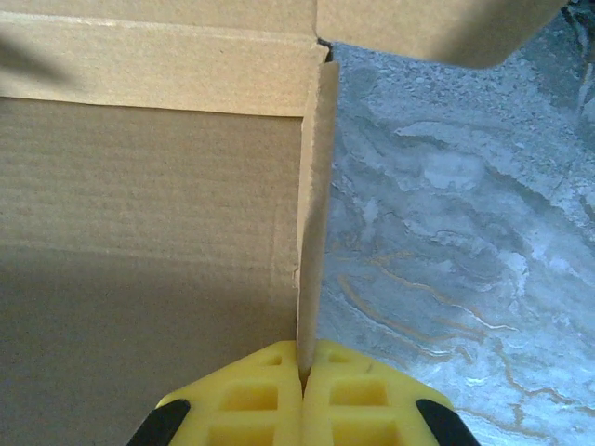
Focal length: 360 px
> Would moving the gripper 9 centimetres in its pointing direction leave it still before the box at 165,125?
no
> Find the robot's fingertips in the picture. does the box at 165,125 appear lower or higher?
higher
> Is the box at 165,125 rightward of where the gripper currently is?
no
